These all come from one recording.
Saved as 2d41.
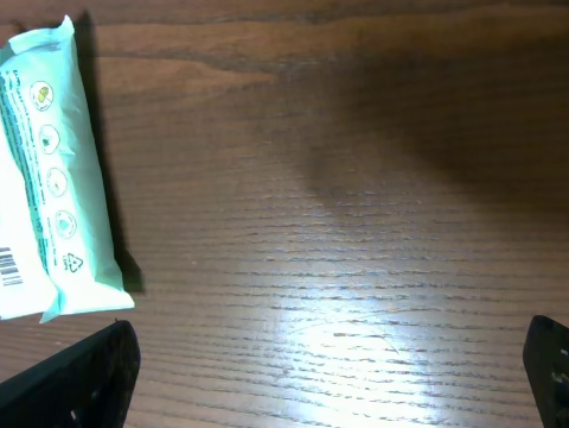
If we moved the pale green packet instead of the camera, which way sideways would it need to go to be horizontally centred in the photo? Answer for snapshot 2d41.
Right.

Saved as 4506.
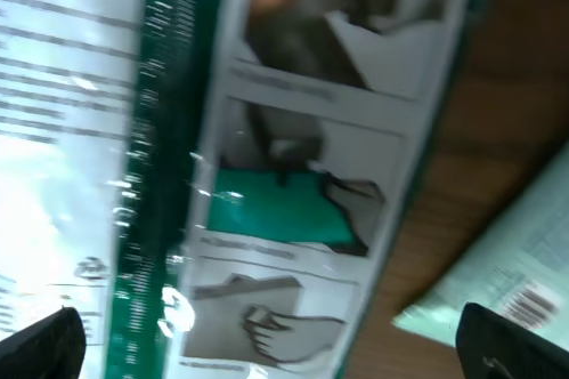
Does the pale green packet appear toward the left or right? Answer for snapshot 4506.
Right.

